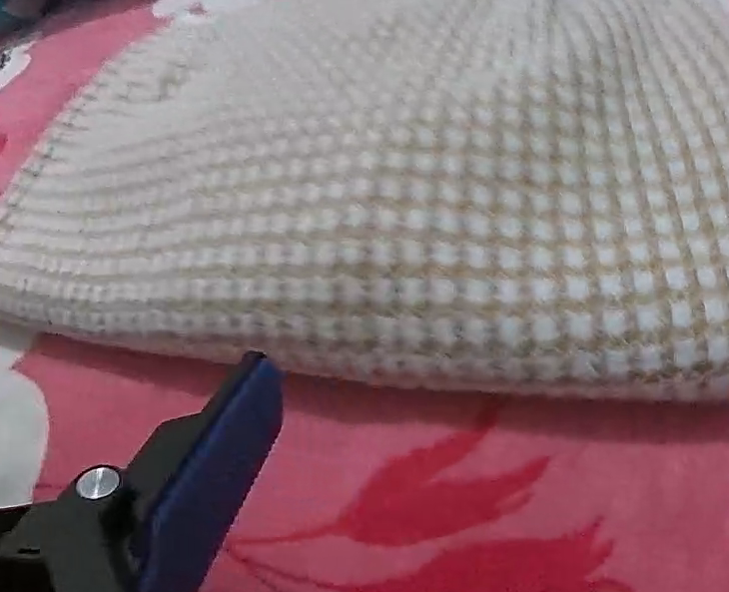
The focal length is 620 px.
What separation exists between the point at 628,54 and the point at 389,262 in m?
0.158

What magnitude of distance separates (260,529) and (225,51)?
11.22 inches

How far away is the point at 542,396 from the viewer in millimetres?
224

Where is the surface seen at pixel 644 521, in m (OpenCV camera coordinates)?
(0.089, 0.080, 0.183)

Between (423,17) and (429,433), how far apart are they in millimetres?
222

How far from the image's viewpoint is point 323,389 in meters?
0.257

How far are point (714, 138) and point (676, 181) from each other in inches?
1.22

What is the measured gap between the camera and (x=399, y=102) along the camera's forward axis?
265 mm

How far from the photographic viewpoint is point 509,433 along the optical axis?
220 mm

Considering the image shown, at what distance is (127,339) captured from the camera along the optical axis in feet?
0.907

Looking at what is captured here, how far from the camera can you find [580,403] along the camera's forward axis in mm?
217

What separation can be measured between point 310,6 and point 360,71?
10.9cm

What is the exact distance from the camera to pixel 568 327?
0.196 meters

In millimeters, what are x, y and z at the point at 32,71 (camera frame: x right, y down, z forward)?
(-426, -247, 646)

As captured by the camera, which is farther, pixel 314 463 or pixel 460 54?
pixel 460 54

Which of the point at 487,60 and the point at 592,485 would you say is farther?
the point at 487,60

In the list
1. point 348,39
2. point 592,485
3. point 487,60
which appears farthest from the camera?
point 348,39

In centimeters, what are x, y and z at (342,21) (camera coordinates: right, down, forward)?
(-1.8, -15.8, 33.4)

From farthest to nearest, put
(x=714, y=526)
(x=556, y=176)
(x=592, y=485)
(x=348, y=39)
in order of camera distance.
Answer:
1. (x=348, y=39)
2. (x=556, y=176)
3. (x=592, y=485)
4. (x=714, y=526)

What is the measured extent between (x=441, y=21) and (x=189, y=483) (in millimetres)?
289

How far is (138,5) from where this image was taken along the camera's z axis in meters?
0.681

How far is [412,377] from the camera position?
0.749 feet

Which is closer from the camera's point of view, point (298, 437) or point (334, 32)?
point (298, 437)
